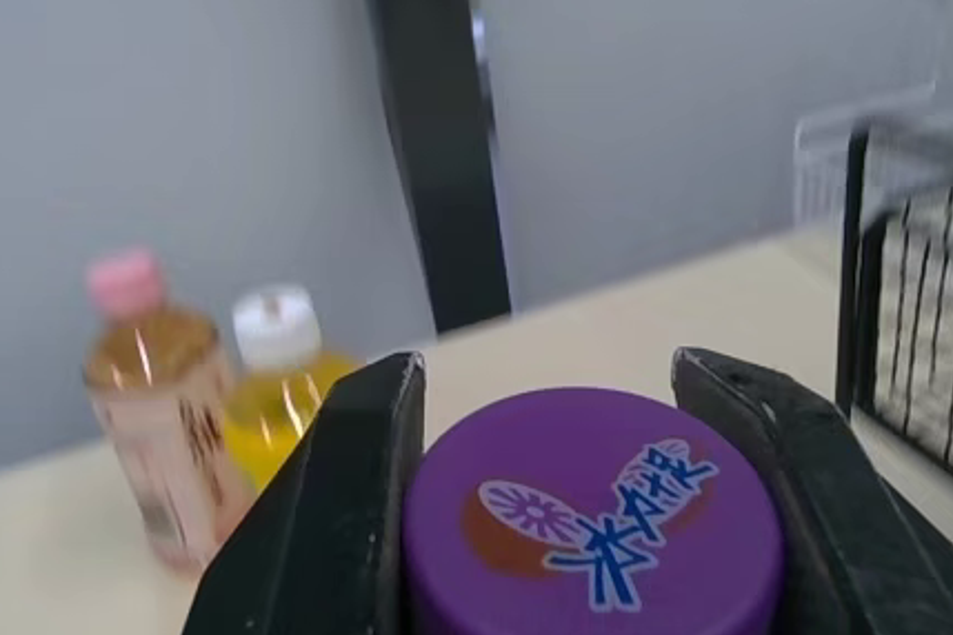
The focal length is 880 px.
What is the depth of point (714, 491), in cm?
7.0
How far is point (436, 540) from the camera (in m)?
0.067
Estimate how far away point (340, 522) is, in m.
0.065
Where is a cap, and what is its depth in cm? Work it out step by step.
Location: (594, 549)
Opposite edges: (412, 599), (776, 599)
Size in pixels = 776 - 412 = 364 px
Physical size ~ 2.6 cm
Distance = focal length * physical size / size in pixels = 880 * 2.6 / 364 = 6.3 cm
